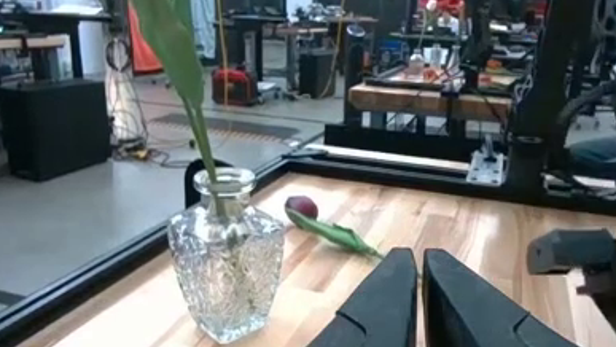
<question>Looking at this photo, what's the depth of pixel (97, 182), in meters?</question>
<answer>3.451</answer>
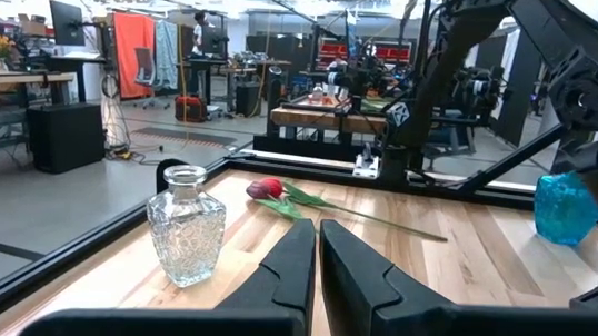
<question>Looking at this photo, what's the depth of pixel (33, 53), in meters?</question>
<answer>3.241</answer>
